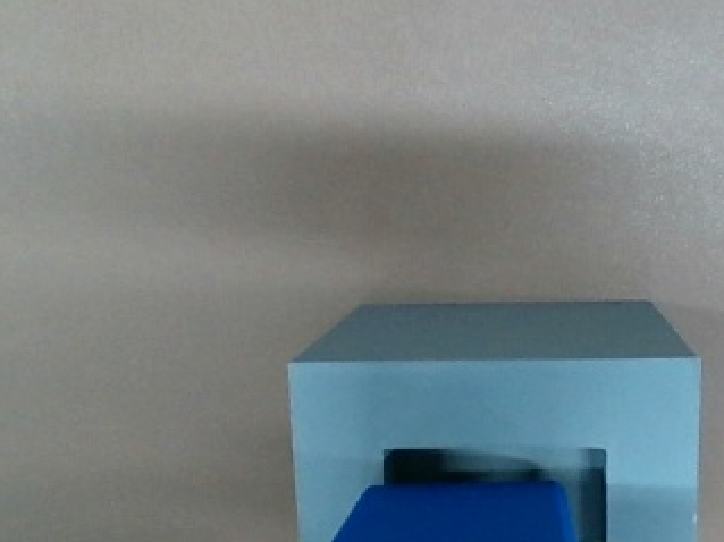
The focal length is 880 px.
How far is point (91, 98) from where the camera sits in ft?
0.922

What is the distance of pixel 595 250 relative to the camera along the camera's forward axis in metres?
0.258

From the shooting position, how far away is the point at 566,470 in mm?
191

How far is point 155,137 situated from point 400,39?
79 mm

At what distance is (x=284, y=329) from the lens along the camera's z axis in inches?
10.93

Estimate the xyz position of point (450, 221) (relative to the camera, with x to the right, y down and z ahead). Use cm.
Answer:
(2.7, -1.5, 26.5)

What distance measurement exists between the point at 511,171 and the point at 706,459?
0.355ft

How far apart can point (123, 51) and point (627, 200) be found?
0.512ft

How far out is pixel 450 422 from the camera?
0.194 metres

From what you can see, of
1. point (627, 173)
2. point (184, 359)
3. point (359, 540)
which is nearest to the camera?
point (359, 540)

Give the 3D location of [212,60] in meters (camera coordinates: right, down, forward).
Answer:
(-0.043, -0.062, 0.273)

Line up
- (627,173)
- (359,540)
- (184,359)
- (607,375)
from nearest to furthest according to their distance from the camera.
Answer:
(359,540)
(607,375)
(627,173)
(184,359)

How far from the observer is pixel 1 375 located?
296 mm

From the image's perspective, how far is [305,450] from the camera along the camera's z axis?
0.201 metres

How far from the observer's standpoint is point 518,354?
195 millimetres

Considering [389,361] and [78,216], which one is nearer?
[389,361]

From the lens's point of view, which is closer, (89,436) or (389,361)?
(389,361)

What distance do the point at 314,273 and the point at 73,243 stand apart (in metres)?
0.075

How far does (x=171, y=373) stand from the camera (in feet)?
0.938

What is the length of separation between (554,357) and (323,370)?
2.03 inches

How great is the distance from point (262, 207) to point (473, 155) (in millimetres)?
66

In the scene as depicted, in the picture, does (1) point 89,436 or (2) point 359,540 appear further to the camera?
(1) point 89,436

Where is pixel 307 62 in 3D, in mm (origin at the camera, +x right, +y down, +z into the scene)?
(-15, -61, 268)
